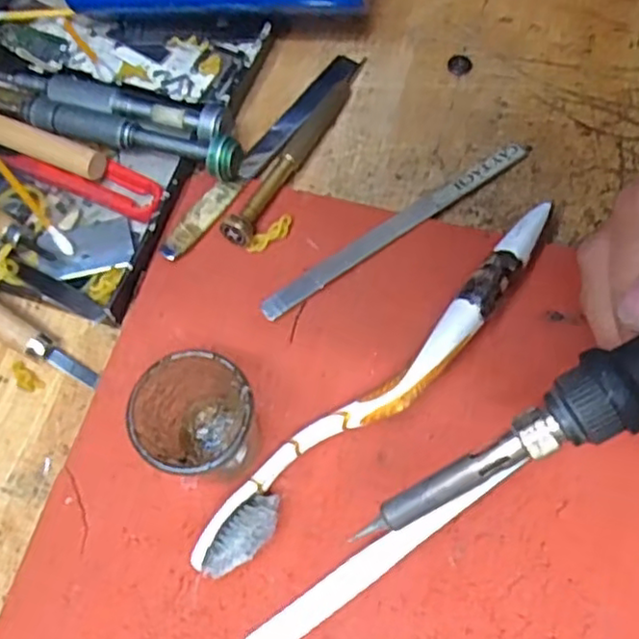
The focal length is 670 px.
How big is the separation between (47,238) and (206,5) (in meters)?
0.117

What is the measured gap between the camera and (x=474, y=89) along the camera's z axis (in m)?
0.300

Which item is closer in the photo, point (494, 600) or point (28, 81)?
point (494, 600)

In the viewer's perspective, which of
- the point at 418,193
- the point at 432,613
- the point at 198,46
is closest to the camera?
the point at 432,613

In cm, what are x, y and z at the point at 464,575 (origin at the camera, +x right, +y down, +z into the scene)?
(4.7, 8.4, 22.0)

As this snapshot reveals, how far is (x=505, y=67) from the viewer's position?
11.86 inches

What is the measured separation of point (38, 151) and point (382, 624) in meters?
0.223

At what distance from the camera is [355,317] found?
0.255 metres

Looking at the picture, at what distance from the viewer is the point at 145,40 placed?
1.017 feet

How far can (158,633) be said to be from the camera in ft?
0.716

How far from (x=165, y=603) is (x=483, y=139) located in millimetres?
220

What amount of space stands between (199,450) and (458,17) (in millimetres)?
228

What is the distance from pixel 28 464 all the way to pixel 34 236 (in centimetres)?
8.8

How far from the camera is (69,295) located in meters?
0.252

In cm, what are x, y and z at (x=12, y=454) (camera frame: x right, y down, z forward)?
(-11.3, 5.0, 24.8)

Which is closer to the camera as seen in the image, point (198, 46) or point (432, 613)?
point (432, 613)

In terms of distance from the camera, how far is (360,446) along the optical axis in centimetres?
23.7

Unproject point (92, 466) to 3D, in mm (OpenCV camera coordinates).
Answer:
(-80, 52, 239)

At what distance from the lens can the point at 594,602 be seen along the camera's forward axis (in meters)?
0.215

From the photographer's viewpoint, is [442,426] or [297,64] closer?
[442,426]

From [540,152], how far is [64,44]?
22.0 cm

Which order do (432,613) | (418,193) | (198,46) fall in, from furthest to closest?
1. (198,46)
2. (418,193)
3. (432,613)

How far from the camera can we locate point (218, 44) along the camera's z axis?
31.0 centimetres
